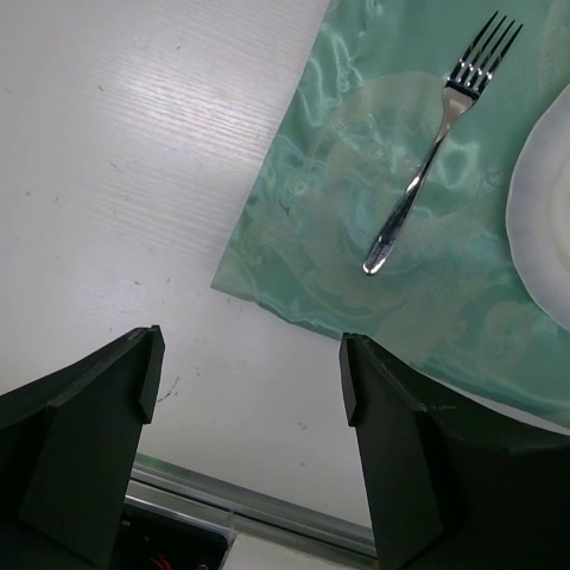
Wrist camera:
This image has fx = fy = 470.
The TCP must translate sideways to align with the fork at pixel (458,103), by 5.4 in right.
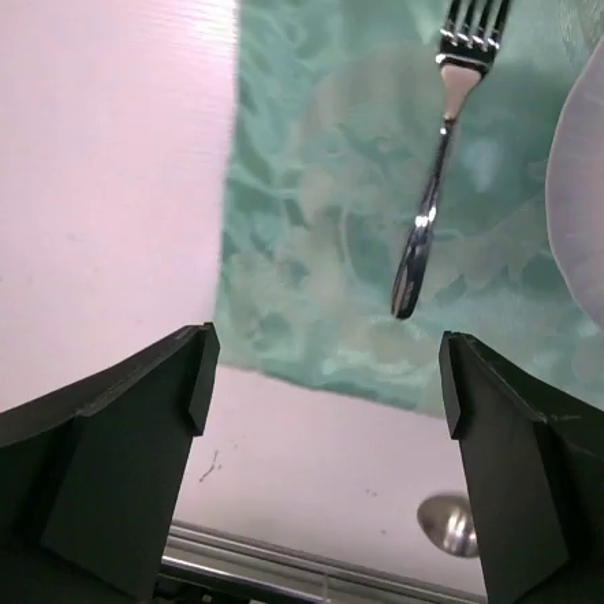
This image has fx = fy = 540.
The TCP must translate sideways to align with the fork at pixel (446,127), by 2.1 in right.
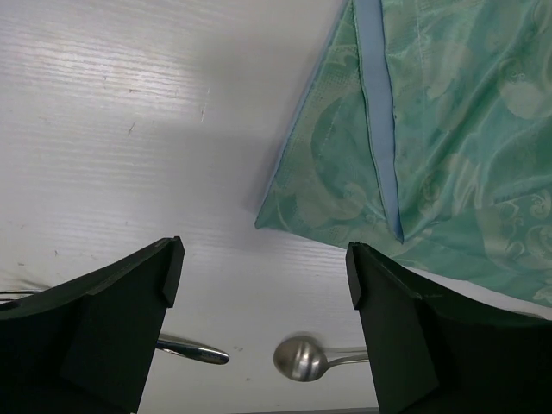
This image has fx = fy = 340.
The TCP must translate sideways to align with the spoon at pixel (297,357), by 1.1 in right.
